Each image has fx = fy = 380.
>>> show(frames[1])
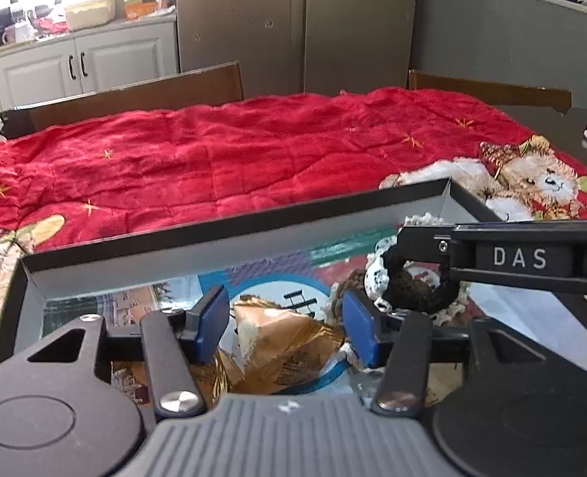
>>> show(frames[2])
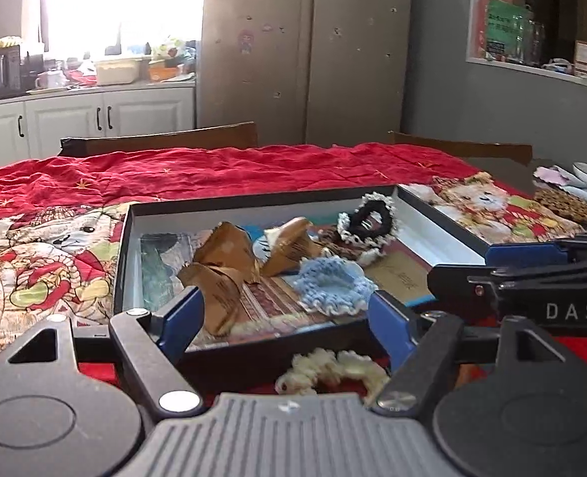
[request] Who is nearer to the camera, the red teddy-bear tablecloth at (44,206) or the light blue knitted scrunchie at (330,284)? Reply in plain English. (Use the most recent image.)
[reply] The light blue knitted scrunchie, by the look of it.
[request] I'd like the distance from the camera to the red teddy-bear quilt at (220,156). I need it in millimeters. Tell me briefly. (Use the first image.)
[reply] 365 mm, roughly.
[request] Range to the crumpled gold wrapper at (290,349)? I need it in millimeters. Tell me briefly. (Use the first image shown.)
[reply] Roughly 154 mm.
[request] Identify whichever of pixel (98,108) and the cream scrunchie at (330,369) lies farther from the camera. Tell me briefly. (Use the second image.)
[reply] Pixel (98,108), I'd say.
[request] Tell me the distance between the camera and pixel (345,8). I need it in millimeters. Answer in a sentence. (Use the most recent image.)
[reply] I'd estimate 1331 mm.
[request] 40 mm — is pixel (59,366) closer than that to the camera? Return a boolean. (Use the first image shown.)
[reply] False
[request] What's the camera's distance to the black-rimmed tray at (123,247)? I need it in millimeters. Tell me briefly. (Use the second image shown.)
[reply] Roughly 293 mm from the viewpoint.
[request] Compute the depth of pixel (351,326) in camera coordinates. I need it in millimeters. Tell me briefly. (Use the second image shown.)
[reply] 227 mm or so.
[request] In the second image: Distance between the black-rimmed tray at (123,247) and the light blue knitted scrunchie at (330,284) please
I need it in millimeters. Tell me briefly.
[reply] Best guess: 175 mm.
